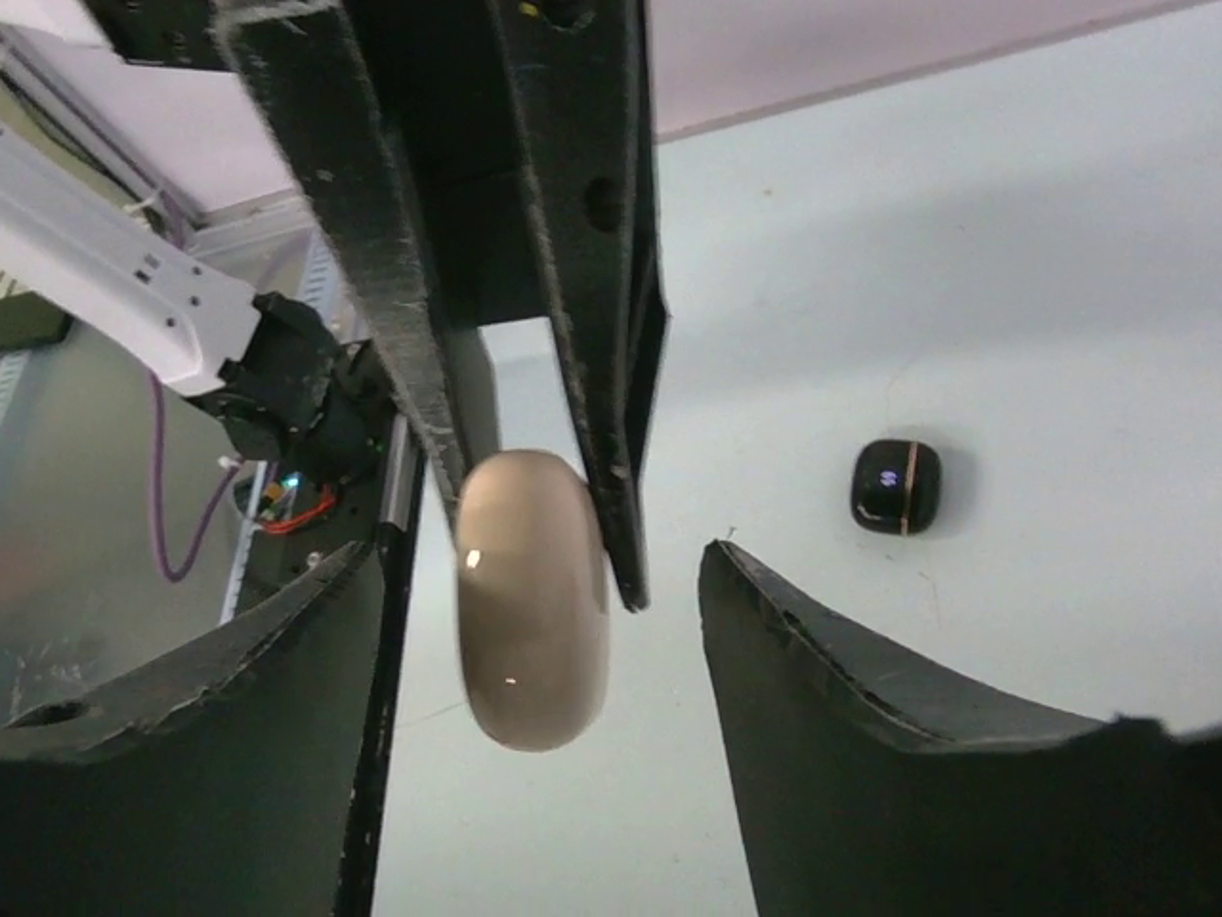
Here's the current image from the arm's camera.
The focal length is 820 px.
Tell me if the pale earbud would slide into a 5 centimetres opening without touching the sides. yes
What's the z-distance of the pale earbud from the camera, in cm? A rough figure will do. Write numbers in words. thirteen centimetres
